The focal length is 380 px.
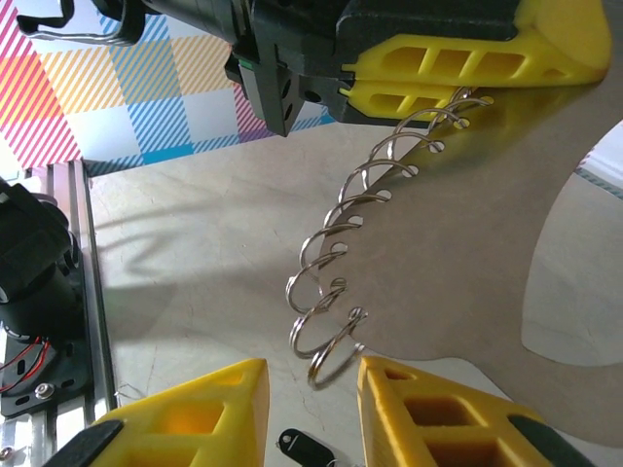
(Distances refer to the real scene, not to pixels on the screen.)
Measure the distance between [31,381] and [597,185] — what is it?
0.791 m

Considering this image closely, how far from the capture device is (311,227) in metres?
0.508

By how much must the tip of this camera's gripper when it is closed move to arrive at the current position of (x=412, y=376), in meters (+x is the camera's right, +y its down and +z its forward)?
(0.020, -0.006, -0.015)

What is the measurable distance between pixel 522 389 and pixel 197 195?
20.85 inches

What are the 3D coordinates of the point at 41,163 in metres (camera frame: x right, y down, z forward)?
(-0.416, -0.111, 0.593)

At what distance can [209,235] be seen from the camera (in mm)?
493

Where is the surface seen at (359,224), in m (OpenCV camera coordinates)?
(0.013, -0.003, 0.097)

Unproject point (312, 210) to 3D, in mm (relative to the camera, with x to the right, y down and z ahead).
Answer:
(8, -34, 534)

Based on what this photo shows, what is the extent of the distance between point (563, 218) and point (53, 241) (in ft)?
2.008

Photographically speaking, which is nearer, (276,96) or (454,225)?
(454,225)

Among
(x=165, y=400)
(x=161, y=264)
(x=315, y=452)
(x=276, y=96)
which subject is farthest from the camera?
(x=161, y=264)

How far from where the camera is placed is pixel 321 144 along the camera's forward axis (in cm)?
66.5

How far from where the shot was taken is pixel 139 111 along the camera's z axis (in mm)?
606

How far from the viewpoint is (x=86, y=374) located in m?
0.345

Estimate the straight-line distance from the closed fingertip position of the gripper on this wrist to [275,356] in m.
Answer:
0.291

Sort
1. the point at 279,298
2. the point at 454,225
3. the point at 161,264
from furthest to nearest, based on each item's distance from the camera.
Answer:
the point at 161,264, the point at 279,298, the point at 454,225

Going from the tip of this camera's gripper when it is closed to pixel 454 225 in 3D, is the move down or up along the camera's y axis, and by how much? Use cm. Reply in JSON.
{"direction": "up", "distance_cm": 3.7}

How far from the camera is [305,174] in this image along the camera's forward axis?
596 mm

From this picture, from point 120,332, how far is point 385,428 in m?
0.388

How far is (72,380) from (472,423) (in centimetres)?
38.1

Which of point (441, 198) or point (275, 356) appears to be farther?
point (275, 356)

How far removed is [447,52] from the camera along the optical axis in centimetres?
8.6

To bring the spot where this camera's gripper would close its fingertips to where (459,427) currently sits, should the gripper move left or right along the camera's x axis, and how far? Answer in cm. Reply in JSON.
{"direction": "right", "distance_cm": 2.3}

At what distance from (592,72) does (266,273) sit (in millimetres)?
383

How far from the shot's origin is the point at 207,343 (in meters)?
0.379

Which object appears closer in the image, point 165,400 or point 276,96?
point 165,400

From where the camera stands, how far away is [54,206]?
0.333 m
